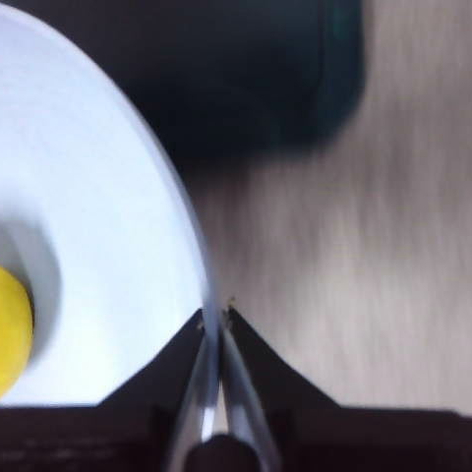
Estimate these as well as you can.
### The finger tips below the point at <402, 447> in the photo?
Nope.

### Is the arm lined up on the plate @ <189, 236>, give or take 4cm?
Yep.

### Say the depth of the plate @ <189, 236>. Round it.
14cm.

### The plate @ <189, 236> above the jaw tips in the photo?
Yep.

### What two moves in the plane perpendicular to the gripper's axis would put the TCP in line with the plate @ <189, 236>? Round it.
Left by 1cm, up by 2cm.

